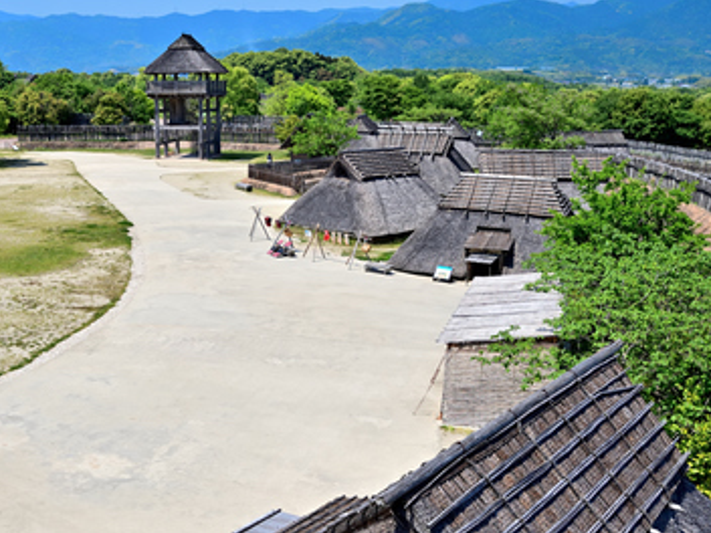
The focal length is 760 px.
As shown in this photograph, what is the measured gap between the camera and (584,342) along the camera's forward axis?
15220 millimetres

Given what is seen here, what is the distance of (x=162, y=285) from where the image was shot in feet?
94.3

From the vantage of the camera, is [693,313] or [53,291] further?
[53,291]

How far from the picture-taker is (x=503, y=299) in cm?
1918

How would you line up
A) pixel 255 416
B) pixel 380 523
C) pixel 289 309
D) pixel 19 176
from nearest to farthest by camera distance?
pixel 380 523, pixel 255 416, pixel 289 309, pixel 19 176

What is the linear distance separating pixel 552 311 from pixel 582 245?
3418 millimetres

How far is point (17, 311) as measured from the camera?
25.0 metres

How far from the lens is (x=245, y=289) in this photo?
2840cm

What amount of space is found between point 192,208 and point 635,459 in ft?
127

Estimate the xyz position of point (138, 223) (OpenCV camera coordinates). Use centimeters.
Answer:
(-1199, -240, 4088)

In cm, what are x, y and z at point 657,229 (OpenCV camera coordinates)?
(812, -95, 2184)

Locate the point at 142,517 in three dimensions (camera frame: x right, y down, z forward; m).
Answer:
(-3.89, 4.60, 13.19)

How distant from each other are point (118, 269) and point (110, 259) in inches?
77.8

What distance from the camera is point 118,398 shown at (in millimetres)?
18368

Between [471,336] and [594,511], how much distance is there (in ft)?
28.3

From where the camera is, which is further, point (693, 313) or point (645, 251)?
point (645, 251)

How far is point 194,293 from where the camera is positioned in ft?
90.8

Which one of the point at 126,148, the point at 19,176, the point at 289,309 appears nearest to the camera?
the point at 289,309

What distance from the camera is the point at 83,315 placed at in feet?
81.9

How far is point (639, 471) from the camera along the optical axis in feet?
30.9

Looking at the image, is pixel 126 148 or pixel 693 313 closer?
pixel 693 313

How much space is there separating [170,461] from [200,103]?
57258mm

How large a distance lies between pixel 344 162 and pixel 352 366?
61.7 ft
